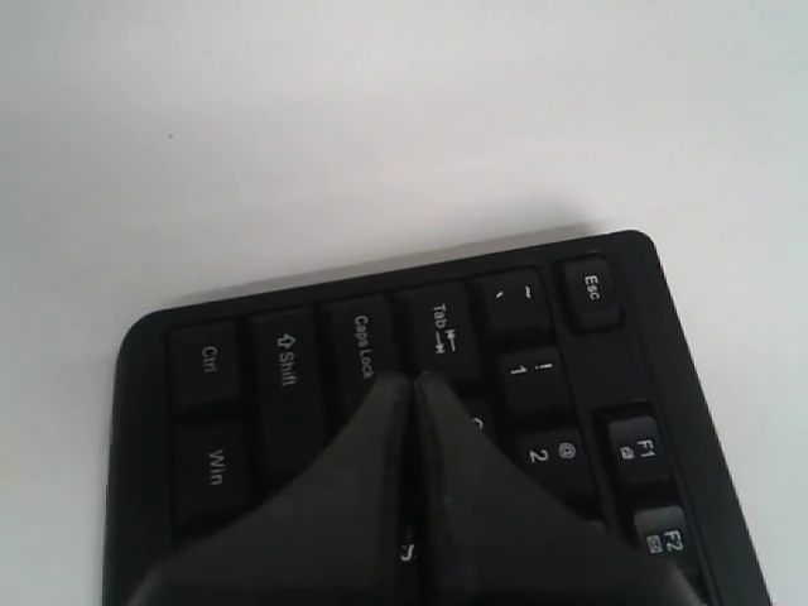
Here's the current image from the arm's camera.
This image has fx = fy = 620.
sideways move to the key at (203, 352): 1.9 inches to the left.
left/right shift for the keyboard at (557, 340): 1.4 inches to the right.
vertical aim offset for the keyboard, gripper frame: 0.3 inches up.
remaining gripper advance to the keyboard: 1.4 inches.
